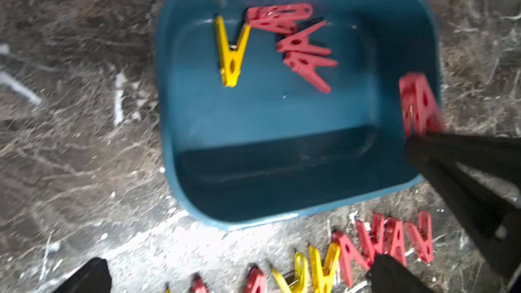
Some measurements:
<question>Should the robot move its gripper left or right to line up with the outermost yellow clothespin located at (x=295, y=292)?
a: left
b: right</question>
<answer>b</answer>
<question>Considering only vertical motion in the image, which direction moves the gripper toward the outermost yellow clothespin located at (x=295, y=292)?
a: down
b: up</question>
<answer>a</answer>
